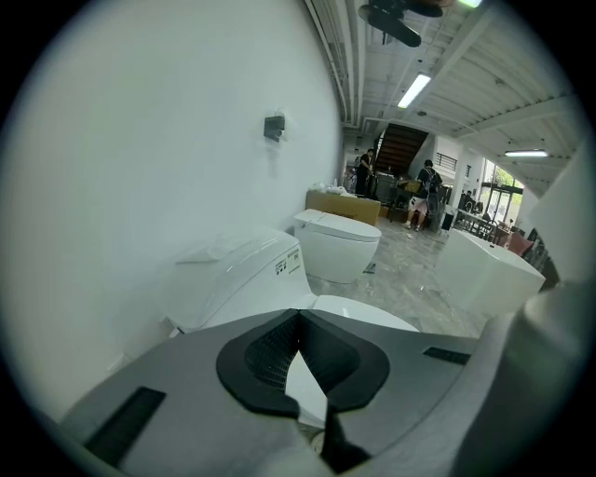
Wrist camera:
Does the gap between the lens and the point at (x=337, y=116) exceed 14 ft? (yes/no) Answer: no
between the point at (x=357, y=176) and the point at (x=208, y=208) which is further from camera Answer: the point at (x=357, y=176)
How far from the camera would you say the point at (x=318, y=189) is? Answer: 5.4 ft
